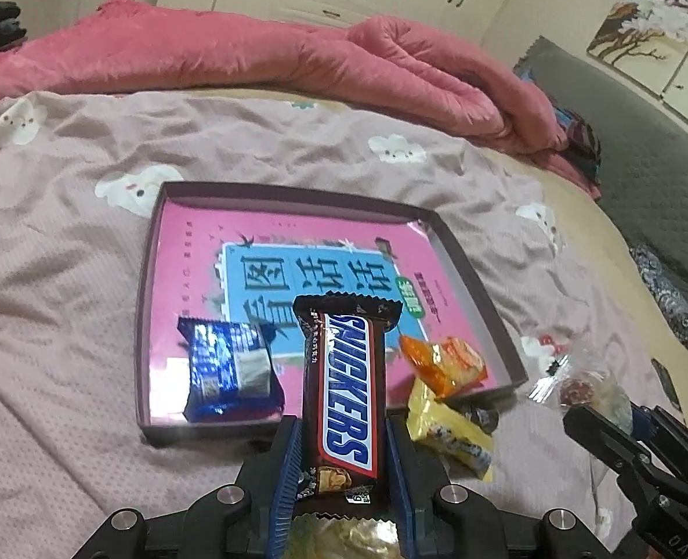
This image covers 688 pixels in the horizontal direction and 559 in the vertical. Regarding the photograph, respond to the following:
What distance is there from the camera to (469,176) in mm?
578

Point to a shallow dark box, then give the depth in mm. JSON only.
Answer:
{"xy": [144, 308], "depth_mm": 213}

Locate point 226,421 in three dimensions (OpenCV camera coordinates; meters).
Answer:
(-0.069, 0.080, 0.187)

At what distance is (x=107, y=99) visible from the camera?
0.37 meters

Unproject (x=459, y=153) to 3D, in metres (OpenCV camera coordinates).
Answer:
(0.193, -0.220, 0.566)

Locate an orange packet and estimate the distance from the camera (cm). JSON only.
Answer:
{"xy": [445, 365], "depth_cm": 22.3}

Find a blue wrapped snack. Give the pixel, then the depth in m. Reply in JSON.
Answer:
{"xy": [228, 370], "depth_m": 0.198}

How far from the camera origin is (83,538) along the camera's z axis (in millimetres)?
113

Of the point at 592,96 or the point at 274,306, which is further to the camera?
the point at 592,96

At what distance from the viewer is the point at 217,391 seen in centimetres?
18.7

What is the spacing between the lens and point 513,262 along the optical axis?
42.5 centimetres

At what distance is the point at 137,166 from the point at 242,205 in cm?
13.2

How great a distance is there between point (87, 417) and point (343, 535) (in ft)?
0.55

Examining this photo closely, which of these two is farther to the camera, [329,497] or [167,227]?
[167,227]

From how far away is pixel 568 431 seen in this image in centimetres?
14.2

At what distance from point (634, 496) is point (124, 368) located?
0.30m

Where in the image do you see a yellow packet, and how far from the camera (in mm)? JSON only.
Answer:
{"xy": [448, 429], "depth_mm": 202}

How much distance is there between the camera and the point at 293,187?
1.134 ft

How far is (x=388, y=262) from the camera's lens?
36.1cm

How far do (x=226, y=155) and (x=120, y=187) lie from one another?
0.13 metres

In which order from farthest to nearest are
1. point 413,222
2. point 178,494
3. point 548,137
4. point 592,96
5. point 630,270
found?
point 592,96 > point 548,137 > point 630,270 > point 413,222 > point 178,494
